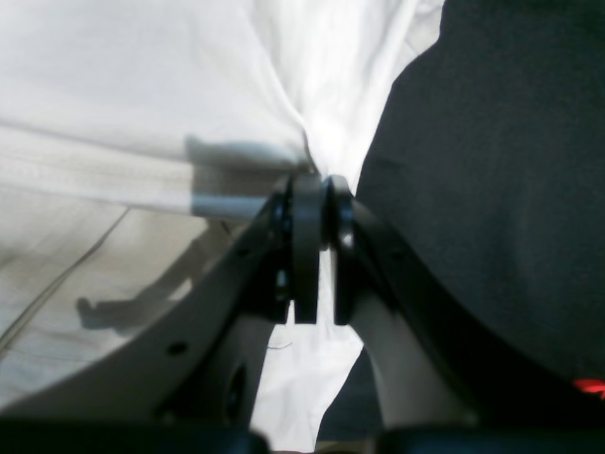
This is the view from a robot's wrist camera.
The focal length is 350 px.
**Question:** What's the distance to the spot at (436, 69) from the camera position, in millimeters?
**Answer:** 159

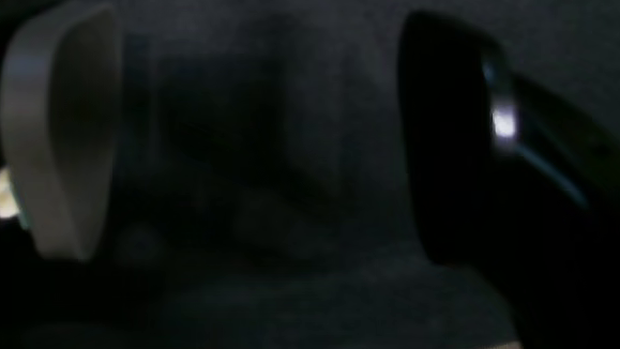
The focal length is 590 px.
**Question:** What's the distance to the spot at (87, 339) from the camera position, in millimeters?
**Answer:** 184

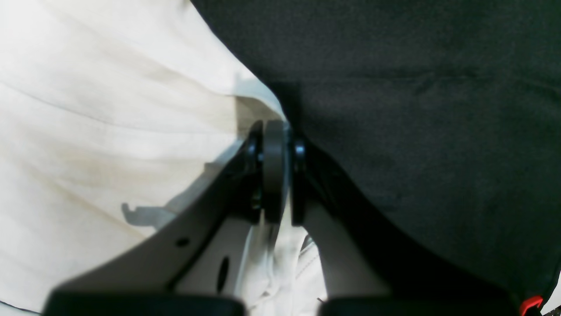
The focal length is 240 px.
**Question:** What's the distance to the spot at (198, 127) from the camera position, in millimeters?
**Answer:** 143

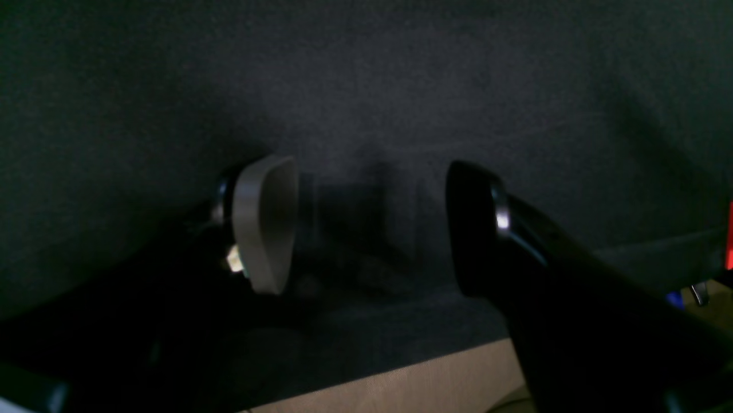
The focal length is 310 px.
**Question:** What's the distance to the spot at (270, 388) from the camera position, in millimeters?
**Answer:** 189

